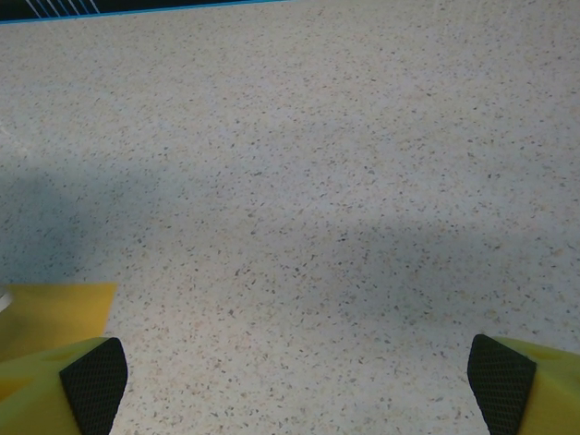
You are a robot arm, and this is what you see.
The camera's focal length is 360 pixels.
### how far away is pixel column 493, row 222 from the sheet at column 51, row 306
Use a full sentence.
From the sheet at column 51, row 306 to pixel column 493, row 222 it is 14.3in.

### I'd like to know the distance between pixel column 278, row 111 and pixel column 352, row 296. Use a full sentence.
From pixel column 278, row 111 to pixel column 352, row 296 it is 8.1in.

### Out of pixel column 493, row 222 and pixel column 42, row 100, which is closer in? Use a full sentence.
For pixel column 493, row 222 versus pixel column 42, row 100, closer to the camera is pixel column 493, row 222.

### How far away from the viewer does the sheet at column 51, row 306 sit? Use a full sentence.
Measured from the camera, the sheet at column 51, row 306 is 11.8in away.

